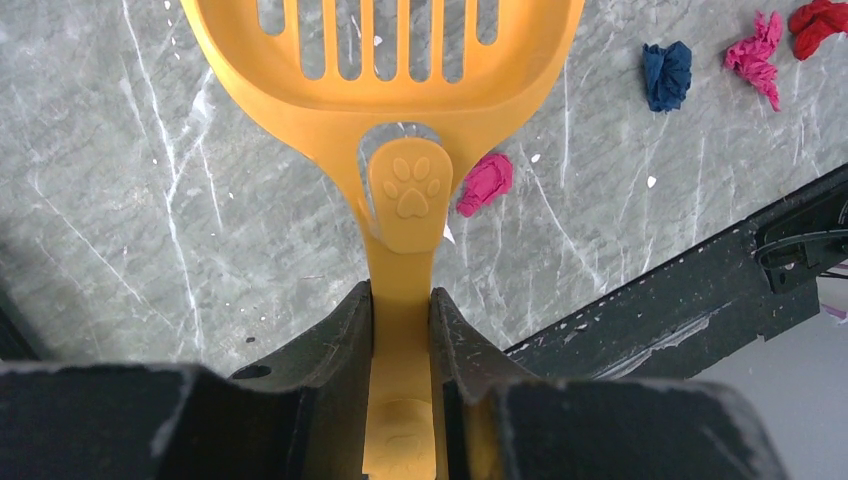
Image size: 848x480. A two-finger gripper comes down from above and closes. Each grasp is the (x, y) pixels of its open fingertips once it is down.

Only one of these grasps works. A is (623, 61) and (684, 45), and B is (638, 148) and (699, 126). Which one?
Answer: A

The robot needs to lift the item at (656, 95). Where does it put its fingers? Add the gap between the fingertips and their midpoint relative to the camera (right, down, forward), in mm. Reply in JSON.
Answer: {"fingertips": [[648, 22], [671, 130]], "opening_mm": 83, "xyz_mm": [184, -127, 330]}

